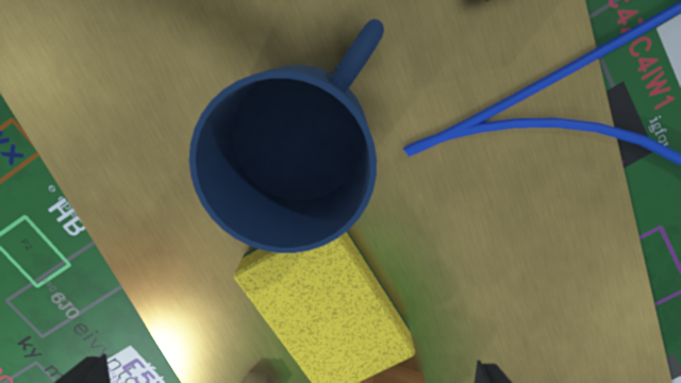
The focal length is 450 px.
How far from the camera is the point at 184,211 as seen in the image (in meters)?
0.297

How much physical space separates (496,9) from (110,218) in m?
0.277

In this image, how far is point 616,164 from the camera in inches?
11.25

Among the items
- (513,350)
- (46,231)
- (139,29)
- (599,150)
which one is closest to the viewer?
(139,29)

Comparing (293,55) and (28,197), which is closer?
(293,55)

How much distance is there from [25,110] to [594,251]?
0.381 meters

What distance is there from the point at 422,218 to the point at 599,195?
116 millimetres

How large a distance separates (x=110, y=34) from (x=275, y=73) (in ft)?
0.438

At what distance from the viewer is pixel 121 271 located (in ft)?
1.019

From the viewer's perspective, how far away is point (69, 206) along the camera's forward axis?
29.8 centimetres

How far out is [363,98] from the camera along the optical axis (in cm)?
27.4

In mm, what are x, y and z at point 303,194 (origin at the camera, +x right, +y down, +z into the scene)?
(-24, 2, 288)

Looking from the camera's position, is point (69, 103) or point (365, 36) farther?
point (69, 103)

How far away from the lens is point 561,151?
283 mm

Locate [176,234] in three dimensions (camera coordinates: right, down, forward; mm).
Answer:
(-111, 29, 302)

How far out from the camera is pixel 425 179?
28.9 cm

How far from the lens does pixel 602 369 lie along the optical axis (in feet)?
1.094
